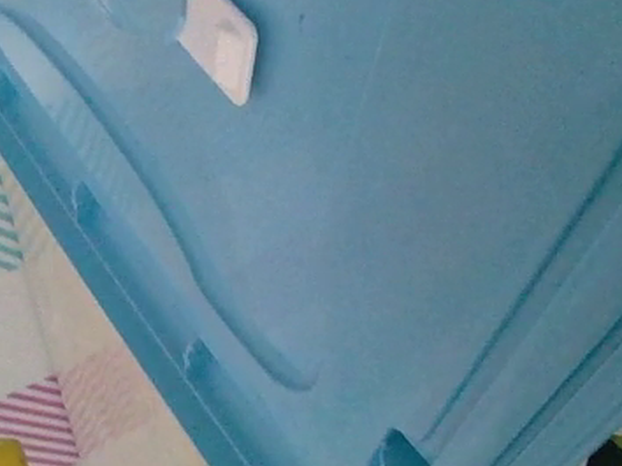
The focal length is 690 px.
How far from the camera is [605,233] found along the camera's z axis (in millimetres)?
88

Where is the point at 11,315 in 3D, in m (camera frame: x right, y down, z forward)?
(-0.181, 0.050, 0.412)

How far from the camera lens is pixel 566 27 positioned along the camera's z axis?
0.082m

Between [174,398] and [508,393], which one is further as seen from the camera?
[174,398]

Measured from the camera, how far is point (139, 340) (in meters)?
0.232

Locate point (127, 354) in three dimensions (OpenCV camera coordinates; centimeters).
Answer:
(-7.9, 5.2, 29.8)

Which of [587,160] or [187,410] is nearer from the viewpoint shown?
[587,160]

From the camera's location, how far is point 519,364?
10.9 centimetres

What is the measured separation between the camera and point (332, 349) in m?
0.153

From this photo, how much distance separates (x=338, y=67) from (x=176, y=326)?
0.126 meters

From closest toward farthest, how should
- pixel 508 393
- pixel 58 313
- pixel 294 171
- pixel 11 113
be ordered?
pixel 508 393
pixel 294 171
pixel 11 113
pixel 58 313

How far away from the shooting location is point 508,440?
4.64 inches

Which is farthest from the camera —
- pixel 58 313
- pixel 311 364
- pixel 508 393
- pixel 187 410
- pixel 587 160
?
pixel 58 313

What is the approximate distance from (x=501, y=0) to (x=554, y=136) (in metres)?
0.019

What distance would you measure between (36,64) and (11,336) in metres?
0.234

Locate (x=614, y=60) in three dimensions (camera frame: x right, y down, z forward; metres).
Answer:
(0.035, -0.020, 0.079)

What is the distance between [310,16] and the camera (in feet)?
0.387

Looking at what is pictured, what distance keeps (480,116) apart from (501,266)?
0.075ft

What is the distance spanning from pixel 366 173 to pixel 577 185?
41 millimetres

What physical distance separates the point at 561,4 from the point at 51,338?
394 mm

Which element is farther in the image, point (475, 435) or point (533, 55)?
point (475, 435)

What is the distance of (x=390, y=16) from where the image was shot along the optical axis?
103 mm

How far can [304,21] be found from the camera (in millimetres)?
119
